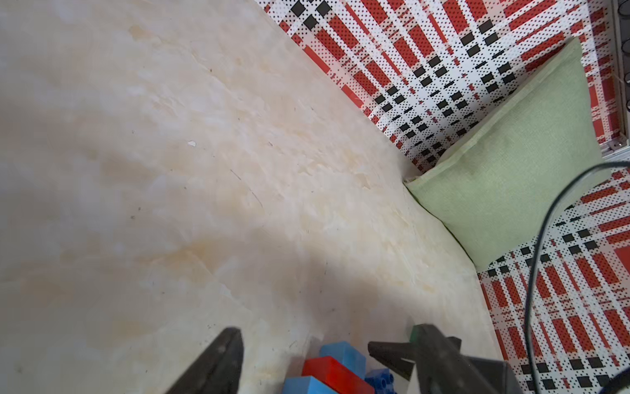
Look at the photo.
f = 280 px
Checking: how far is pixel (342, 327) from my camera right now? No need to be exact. approx. 0.31 m
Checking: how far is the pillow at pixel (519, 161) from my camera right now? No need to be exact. approx. 0.54 m
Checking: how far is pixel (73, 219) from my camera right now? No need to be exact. approx. 0.18 m
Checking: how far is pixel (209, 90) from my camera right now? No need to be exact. approx. 0.30 m
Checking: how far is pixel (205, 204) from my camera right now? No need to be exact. approx. 0.25 m
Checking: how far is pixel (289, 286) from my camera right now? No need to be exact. approx. 0.28 m
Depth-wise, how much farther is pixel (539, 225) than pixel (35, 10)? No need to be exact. approx. 0.45 m
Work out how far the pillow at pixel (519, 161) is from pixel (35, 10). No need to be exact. approx. 0.71 m
